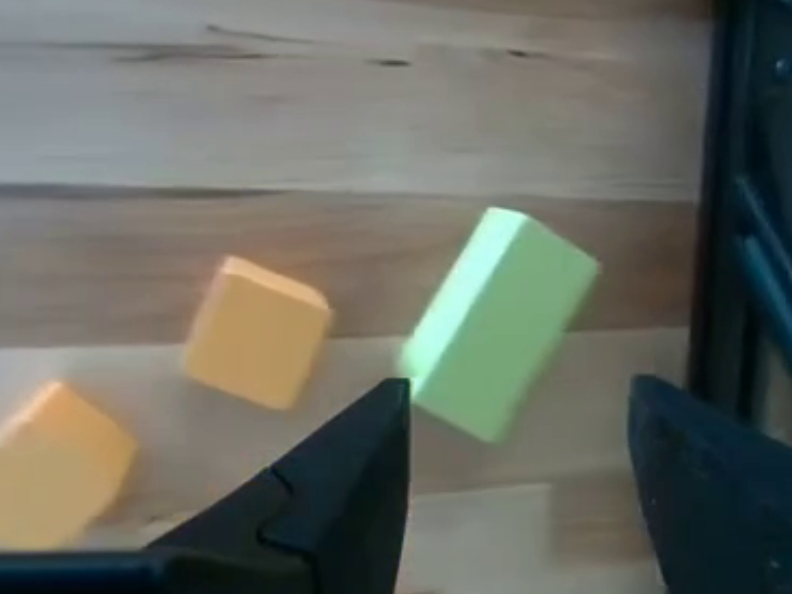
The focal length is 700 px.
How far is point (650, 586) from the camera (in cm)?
26.1
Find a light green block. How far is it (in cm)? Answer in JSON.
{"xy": [514, 290], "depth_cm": 19.5}
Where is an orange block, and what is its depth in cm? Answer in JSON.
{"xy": [264, 318], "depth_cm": 18.0}
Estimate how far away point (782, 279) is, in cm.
21.4
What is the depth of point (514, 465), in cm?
23.7
